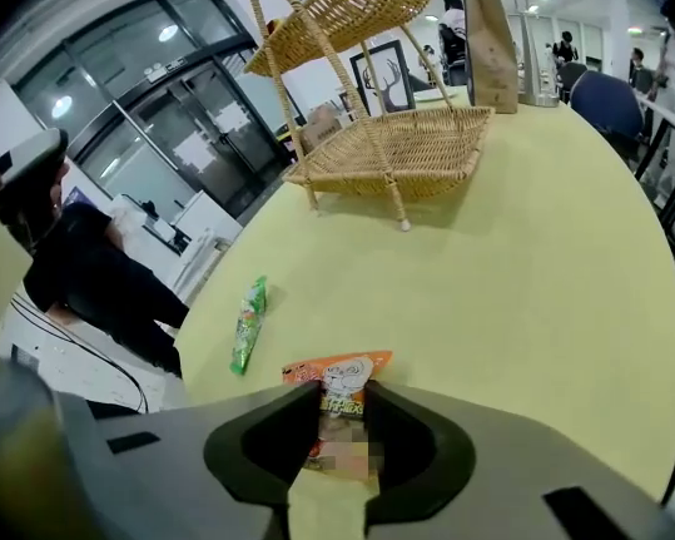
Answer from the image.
In this image, the depth of the point at x=228, y=137 is roughly 8.5 feet.
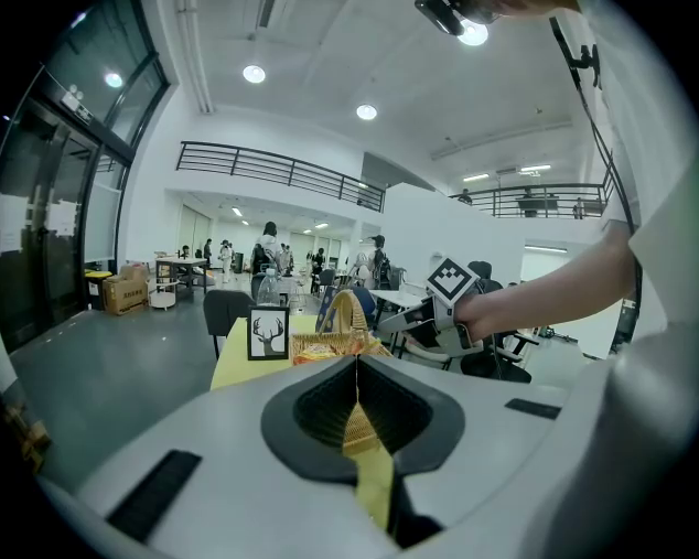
In this image, the depth of the point at x=290, y=167 is roughly 12.5 feet.
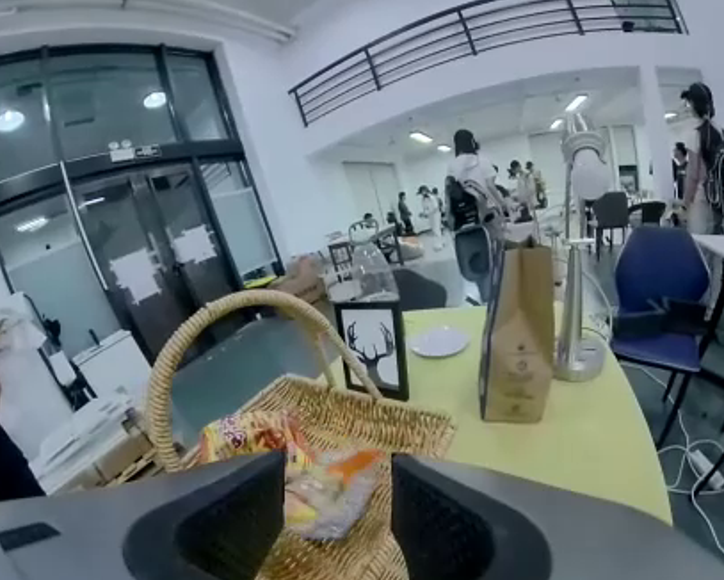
In this image, the depth of the point at x=511, y=461 is roughly 1.0 feet.
